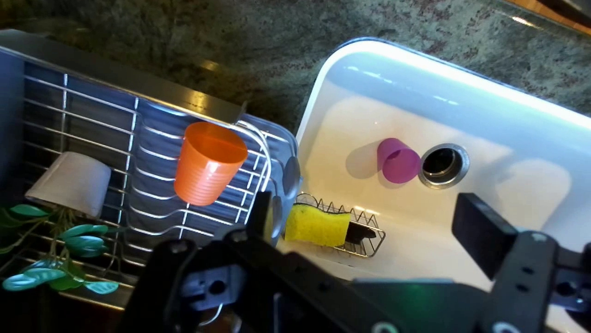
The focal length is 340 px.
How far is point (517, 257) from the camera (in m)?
0.099
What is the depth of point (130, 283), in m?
0.512
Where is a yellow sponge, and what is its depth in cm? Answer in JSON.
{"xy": [316, 226], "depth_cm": 63.3}
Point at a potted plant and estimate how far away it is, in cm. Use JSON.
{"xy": [79, 180], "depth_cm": 40.8}
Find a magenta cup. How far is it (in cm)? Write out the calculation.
Location: (401, 162)
Edges: (377, 147), (415, 177)
Size in pixels = sqrt((415 - 377)^2 + (177 - 147)^2) = 48 px
Real size: about 10.0 cm
Depth = focal length * real size / size in pixels = 340 * 10.0 / 48 = 70.8 cm
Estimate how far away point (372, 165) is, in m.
0.764
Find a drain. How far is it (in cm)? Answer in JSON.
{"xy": [444, 165], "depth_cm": 78.1}
